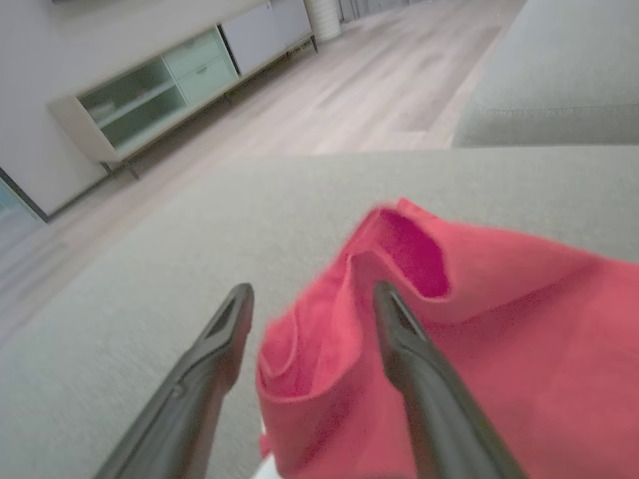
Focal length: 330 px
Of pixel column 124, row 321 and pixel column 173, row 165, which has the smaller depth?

Pixel column 124, row 321.

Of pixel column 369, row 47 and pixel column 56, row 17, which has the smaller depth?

Pixel column 56, row 17.

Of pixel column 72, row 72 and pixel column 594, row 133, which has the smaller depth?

Pixel column 594, row 133.

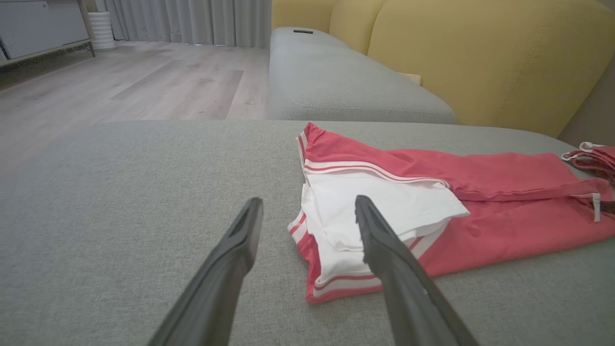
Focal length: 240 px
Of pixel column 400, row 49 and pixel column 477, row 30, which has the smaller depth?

Pixel column 477, row 30.

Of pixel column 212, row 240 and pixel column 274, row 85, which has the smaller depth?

Pixel column 212, row 240.

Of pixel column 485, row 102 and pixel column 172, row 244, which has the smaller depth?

Pixel column 172, row 244.

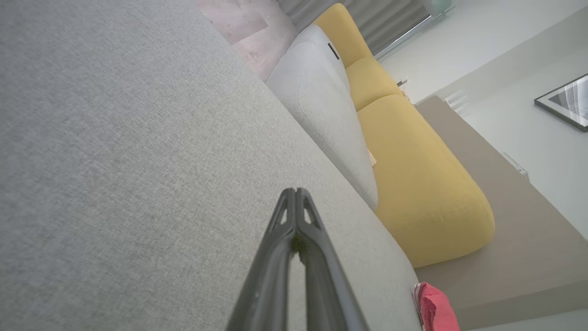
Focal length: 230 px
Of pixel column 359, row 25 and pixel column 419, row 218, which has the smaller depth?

Pixel column 419, row 218.

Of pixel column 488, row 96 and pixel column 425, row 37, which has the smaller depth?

Pixel column 488, row 96.

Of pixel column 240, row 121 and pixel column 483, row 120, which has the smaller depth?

Pixel column 240, row 121.

